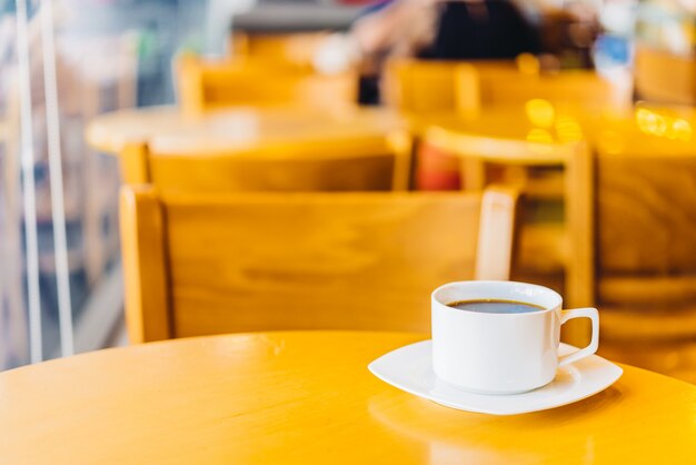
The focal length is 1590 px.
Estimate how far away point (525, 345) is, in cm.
101.0
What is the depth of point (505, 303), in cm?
108.4
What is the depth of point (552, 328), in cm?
102.4
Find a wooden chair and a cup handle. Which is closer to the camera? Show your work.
Wooden chair: at (301, 259), depth ≈ 147.9 cm
Cup handle: at (594, 338), depth ≈ 105.9 cm
Depths: 105.9 < 147.9
Closer to the camera: cup handle
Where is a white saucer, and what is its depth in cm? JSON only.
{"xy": [446, 394], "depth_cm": 101.8}
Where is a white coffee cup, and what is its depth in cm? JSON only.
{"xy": [503, 337], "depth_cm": 100.8}
